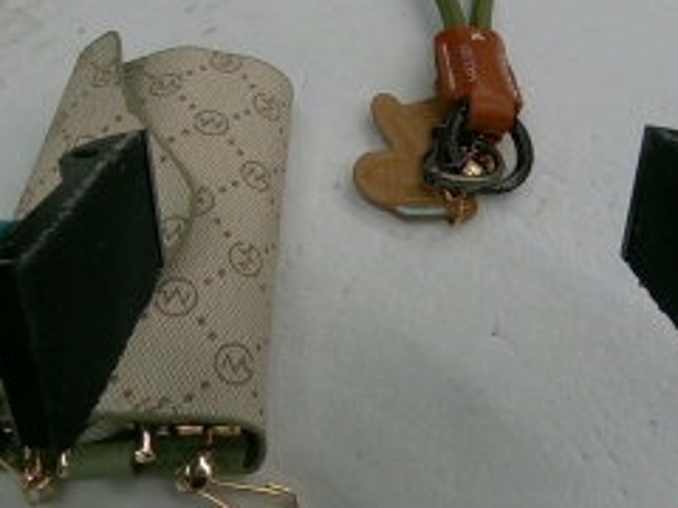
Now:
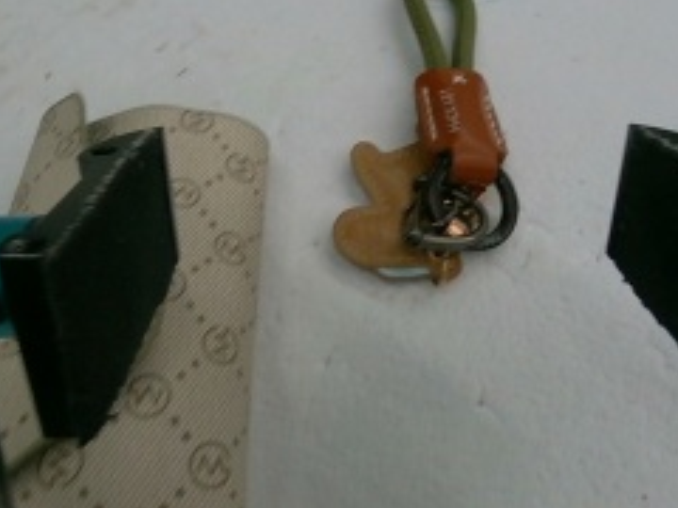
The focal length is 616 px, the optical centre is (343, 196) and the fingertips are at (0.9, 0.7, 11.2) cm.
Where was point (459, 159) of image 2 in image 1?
[476, 107]
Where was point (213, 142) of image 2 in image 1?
[241, 81]
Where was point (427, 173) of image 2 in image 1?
[445, 121]
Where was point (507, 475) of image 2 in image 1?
[519, 399]
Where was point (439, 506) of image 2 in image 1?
[453, 424]
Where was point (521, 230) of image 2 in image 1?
[535, 178]
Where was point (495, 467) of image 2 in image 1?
[508, 391]
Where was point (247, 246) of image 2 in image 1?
[271, 177]
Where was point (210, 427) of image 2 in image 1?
[234, 330]
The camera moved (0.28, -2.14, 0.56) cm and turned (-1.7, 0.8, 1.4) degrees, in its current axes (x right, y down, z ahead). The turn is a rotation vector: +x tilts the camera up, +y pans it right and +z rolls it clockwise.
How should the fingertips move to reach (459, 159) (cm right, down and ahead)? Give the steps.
Match in image 1: (476, 107)
Lens distortion: small
Corrected for the turn = (476, 107) rotated by (1.7, -0.8, -1.4) degrees = (465, 85)
Disparity in y = 85 − 159 = -74 px
Pixels from centre = 85 − 196 = -111 px
Depth = (focal length × move down − pixels from centre × move ahead) ÷ disparity = (616 × (-2.14) − (-111) × 0.56) ÷ (-74) = (-1318.24 − (-62.16)) ÷ (-74) = -1256.08 ÷ (-74) = 17.0 cm
Right of the camera = (x − centre x) × depth ÷ focal length = (459 − 343) × 17.0 ÷ 616 = 3.2 cm
Down from the camera = (y − centre y) × depth ÷ focal length = (159 − 196) × 17.0 ÷ 616 = -1.0 cm
Offset = (right, down, depth) − fingertips = (3.2, -1.0, 17.0) − (0.9, 0.7, 11.2) = (2.3, -1.7, 5.8) cm
Would the fingertips close on that exact spot? no
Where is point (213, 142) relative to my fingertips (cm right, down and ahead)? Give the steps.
Match in image 1: (241, 81)
Lens distortion: small
Corrected for the turn = (241, 81) rotated by (1.7, -0.8, -1.4) degrees = (228, 64)
Disparity in y = 64 − 142 = -78 px
Pixels from centre = 64 − 196 = -132 px
Depth = (focal length × move down − pixels from centre × move ahead) ÷ disparity = (616 × (-2.14) − (-132) × 0.56) ÷ (-78) = (-1318.24 − (-73.92)) ÷ (-78) = -1244.32 ÷ (-78) = 16.0 cm
Right of the camera = (x − centre x) × depth ÷ focal length = (213 − 343) × 16.0 ÷ 616 = -3.4 cm
Down from the camera = (y − centre y) × depth ÷ focal length = (142 − 196) × 16.0 ÷ 616 = -1.4 cm
Offset = (right, down, depth) − fingertips = (-3.4, -1.4, 16.0) − (0.9, 0.7, 11.2) = (-4.3, -2.1, 4.8) cm
Would the fingertips close on that exact spot? no
